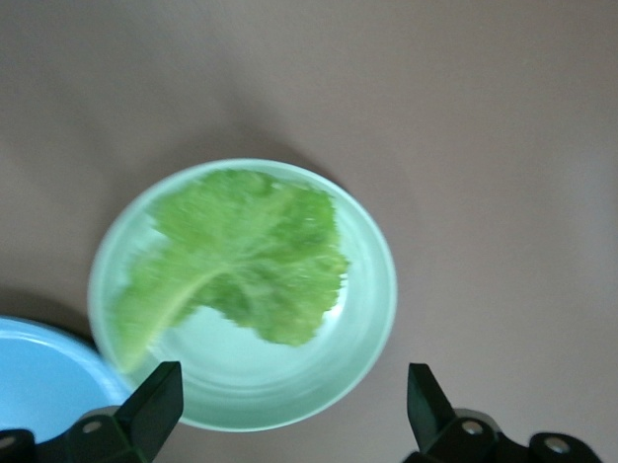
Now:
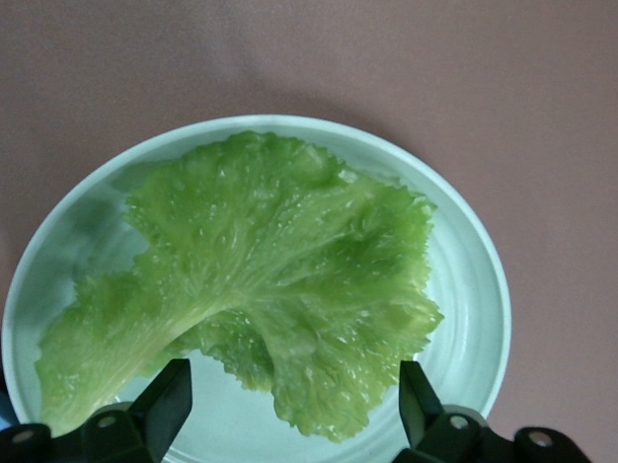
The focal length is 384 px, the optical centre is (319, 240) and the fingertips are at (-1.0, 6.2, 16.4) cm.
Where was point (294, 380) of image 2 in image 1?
[264, 312]
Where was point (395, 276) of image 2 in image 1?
[318, 242]
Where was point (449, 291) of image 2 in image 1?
[356, 248]
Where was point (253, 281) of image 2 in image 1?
[232, 255]
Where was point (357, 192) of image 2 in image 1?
[285, 195]
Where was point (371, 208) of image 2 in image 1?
[295, 203]
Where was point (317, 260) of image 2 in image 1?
[268, 238]
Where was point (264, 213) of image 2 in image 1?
[232, 214]
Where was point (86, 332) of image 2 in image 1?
[139, 299]
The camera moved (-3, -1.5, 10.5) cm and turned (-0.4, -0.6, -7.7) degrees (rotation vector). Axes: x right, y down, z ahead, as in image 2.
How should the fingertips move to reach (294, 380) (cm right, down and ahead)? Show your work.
Match in image 1: (264, 312)
Lens distortion: small
Without the rotation = (264, 312) rotated by (0.4, 0.6, 7.7) degrees = (259, 301)
Disparity in y = 301 − 380 = -79 px
Pixels from centre = 301 − 240 = 61 px
Depth = (focal length × move down − pixels from centre × move ahead) / disparity = (384 × (-1.5) − 61 × 10.5) / (-79) = (-576 − 640.5) / (-79) = -1216.5 / (-79) = 15.4 cm
Right of the camera = (x − centre x) × depth / focal length = (294 − 319) × 15.4 / 384 = -1.0 cm
Down from the camera = (y − centre y) × depth / focal length = (380 − 240) × 15.4 / 384 = 5.6 cm
From the fingertips = (right, down, depth) − fingertips = (-1.0, 5.6, 15.4) − (-1.0, 6.2, 16.4) = (0.0, -0.6, -1.0) cm
Is that point where the fingertips would close? yes
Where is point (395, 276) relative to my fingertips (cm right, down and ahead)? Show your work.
Match in image 1: (318, 242)
Lens distortion: small
Without the rotation = (318, 242) rotated by (0.4, 0.6, 7.7) degrees = (322, 239)
Disparity in x = 322 − 395 = -73 px
Pixels from centre = 322 − 319 = 3 px
Depth = (focal length × move right − pixels from centre × move ahead) / disparity = (384 × (-3) − 3 × 10.5) / (-73) = (-1152 − 31.5) / (-73) = -1183.5 / (-73) = 16.2 cm
Right of the camera = (x − centre x) × depth / focal length = (395 − 319) × 16.2 / 384 = 3.2 cm
Down from the camera = (y − centre y) × depth / focal length = (276 − 240) × 16.2 / 384 = 1.5 cm
From the fingertips = (right, down, depth) − fingertips = (3.2, 1.5, 16.2) − (-1.0, 6.2, 16.4) = (4.2, -4.7, -0.2) cm
Is that point where the fingertips would close? no
